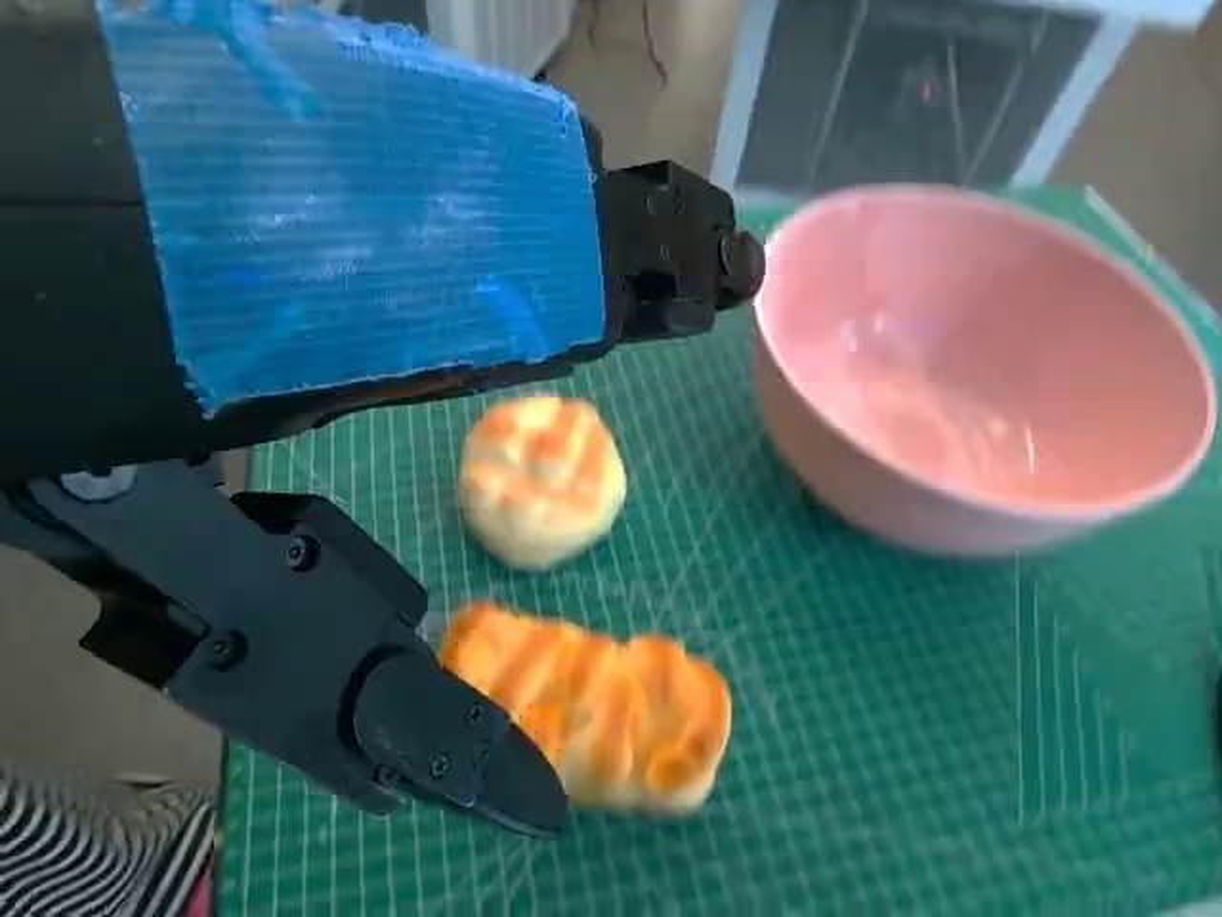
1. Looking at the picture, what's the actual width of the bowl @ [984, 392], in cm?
That'd be about 18.2 cm.
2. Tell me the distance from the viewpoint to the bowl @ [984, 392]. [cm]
The camera is 40.2 cm from the bowl @ [984, 392].
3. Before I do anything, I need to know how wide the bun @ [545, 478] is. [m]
About 0.074 m across.
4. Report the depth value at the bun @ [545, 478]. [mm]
Its depth is about 323 mm.
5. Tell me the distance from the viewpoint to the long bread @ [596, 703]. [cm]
The long bread @ [596, 703] sits about 26.3 cm away.
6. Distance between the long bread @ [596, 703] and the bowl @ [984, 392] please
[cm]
About 27.8 cm, straight-line.
